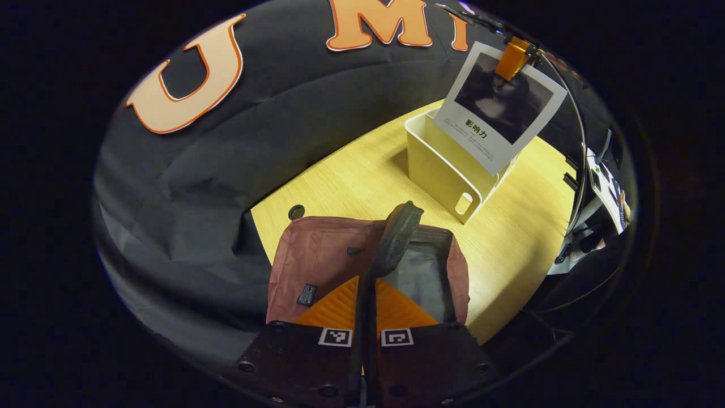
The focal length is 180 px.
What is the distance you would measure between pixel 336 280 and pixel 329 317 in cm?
24.8

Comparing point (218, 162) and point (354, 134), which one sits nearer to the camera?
point (218, 162)

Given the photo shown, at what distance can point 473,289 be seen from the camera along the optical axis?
1.037 feet

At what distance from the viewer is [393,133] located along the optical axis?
2.109 feet

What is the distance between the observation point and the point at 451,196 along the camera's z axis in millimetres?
387

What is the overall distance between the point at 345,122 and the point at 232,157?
355mm

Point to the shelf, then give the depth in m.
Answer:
(447, 170), 0.340 m

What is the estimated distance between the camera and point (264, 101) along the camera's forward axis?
298 mm

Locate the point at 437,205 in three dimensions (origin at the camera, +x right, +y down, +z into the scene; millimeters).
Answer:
(204, -3, 454)

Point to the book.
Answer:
(502, 107)

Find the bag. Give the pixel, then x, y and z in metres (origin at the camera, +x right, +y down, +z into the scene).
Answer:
(323,261), at (-0.074, 0.121, 0.331)

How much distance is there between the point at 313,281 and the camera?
0.309 meters

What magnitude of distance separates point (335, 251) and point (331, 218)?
0.076 meters

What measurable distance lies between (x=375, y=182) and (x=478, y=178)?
292 millimetres

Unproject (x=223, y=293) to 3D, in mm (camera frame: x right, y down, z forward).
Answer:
(-388, 279, 340)

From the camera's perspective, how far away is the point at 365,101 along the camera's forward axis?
478mm

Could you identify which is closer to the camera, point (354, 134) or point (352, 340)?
point (352, 340)

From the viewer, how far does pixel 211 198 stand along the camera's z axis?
39.4 cm

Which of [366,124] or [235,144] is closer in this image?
[235,144]

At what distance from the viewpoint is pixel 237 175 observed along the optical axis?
415mm
